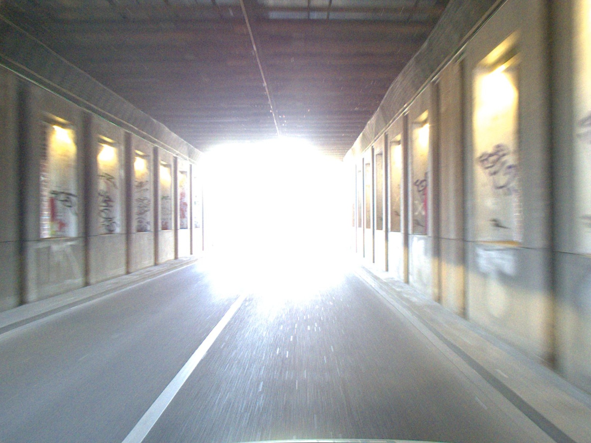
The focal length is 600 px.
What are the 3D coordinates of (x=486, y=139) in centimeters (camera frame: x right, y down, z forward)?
(266, -109, 820)

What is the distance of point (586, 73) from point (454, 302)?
197 inches

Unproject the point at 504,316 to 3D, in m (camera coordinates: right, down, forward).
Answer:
(2.49, 1.08, 7.03)

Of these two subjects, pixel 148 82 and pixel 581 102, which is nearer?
pixel 581 102

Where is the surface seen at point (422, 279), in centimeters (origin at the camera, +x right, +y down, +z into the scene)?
(256, 112, 1197)

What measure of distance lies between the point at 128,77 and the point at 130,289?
453 cm

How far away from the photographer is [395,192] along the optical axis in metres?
16.0

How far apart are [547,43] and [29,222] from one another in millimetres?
9009

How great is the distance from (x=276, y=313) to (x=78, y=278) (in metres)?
5.33

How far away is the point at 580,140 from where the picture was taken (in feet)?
16.8

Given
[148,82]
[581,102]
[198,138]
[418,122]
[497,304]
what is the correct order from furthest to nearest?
[198,138] > [148,82] > [418,122] > [497,304] > [581,102]

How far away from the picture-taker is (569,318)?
5329mm

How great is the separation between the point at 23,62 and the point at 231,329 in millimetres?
5983

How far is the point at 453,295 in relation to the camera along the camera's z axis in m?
9.53

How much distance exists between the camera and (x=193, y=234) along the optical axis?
26.6 metres

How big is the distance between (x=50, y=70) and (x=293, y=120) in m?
9.37

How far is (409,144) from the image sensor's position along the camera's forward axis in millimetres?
13865

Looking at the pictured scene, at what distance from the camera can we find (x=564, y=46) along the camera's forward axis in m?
5.38

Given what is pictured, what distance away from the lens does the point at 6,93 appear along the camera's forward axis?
9.82 meters

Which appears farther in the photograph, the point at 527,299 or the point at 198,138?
the point at 198,138

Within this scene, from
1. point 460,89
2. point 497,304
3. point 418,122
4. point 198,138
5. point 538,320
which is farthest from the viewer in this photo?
point 198,138

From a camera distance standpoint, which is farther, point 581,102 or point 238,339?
point 238,339

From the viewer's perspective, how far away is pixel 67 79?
1255 cm
